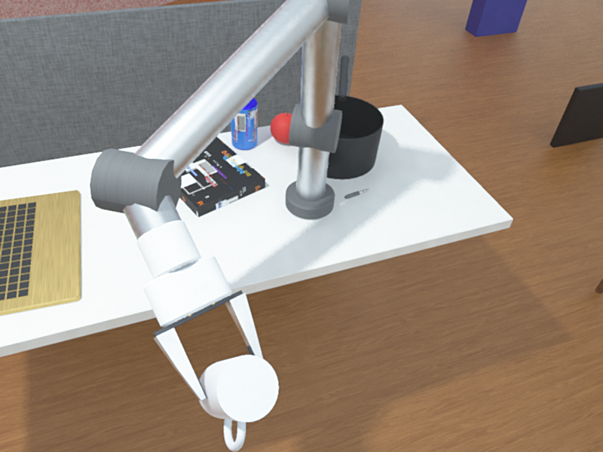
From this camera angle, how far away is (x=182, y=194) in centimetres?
113.8

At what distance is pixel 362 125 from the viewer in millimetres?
1337

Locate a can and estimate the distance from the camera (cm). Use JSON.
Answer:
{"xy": [246, 127], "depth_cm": 126.2}

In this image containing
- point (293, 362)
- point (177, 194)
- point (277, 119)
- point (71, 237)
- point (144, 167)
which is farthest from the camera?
point (293, 362)

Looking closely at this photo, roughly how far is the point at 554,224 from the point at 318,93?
1.85 metres

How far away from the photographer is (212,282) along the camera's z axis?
26.60 inches

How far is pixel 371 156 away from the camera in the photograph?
1.24 meters

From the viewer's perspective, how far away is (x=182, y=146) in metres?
0.70

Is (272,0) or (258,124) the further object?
(258,124)

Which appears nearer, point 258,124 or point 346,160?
point 346,160

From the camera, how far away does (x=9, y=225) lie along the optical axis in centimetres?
105.4

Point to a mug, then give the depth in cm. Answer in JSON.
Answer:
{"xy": [239, 393], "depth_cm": 61.6}

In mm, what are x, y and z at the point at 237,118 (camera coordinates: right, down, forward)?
(-152, -257, 1247)

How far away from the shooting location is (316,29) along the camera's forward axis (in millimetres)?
804

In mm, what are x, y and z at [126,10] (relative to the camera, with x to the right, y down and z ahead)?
(-475, -583, 1413)

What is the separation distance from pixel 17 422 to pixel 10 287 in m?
0.87

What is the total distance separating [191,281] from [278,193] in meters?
0.55

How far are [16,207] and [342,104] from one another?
2.584 ft

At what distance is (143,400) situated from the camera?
1655mm
